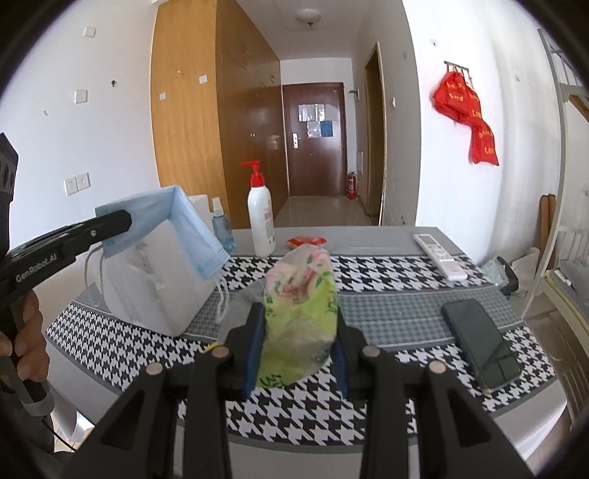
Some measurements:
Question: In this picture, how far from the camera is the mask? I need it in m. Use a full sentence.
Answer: From the look of it, the mask is 0.200 m from the camera.

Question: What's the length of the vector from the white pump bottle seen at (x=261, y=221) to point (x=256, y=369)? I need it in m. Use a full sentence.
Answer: Point (x=256, y=369) lies at a distance from the white pump bottle seen at (x=261, y=221) of about 0.378 m.

